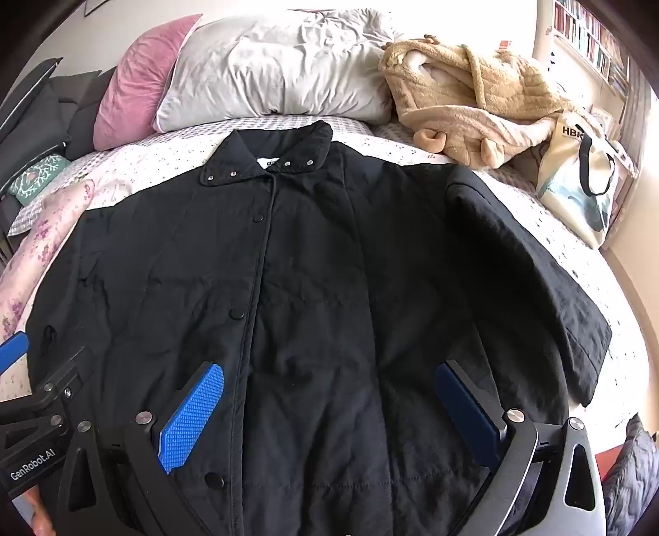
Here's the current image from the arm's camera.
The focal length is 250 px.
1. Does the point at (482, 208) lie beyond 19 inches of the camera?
No
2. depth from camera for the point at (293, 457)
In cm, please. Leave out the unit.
16.6
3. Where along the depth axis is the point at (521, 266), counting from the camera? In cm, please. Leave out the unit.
18.2
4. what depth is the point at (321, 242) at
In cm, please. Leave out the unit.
32.0
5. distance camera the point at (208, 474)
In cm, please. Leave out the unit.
14.5
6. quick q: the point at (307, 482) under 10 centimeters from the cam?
No
